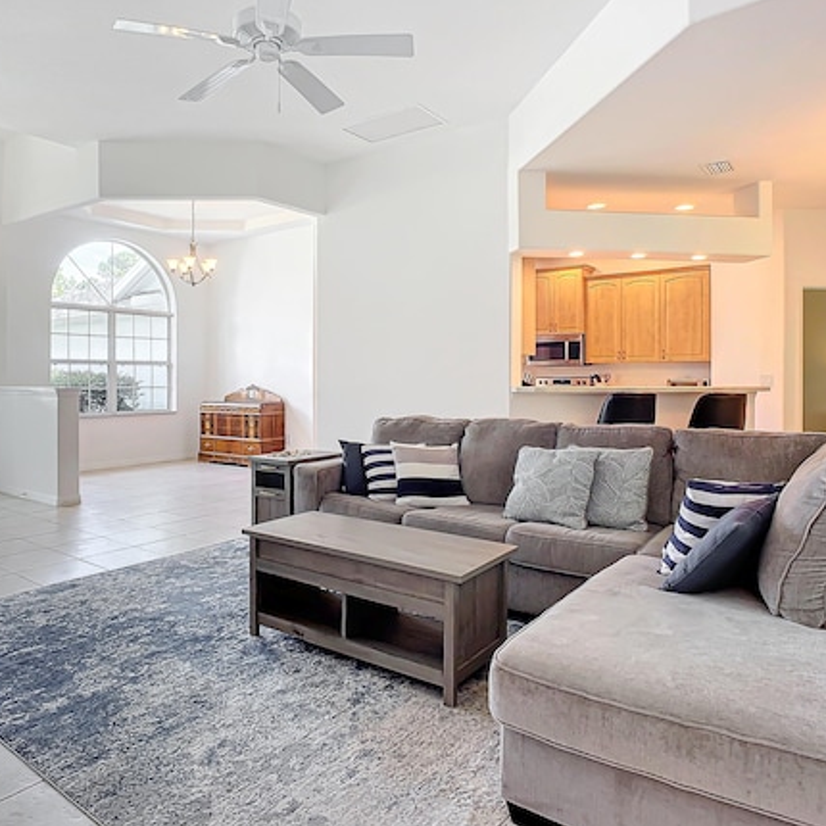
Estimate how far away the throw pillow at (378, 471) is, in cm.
411.1
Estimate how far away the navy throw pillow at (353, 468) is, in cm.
420.5
